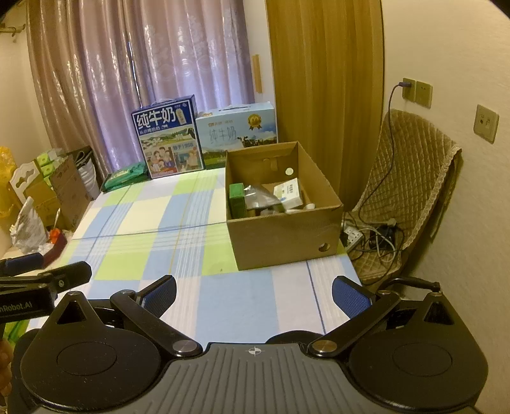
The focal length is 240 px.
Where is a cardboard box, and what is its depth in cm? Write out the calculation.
Pixel: (243, 125)
Edge pixels: (200, 142), (276, 126)
Span in the image = sqrt((276 - 200)^2 + (142 - 126)^2) = 78 px
Physical span ≈ 27.2 cm
Depth = focal length * physical span / span in the image = 240 * 27.2 / 78 = 83.7 cm
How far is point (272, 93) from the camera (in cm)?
89.6
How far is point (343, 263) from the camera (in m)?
0.467
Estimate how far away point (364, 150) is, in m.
1.029
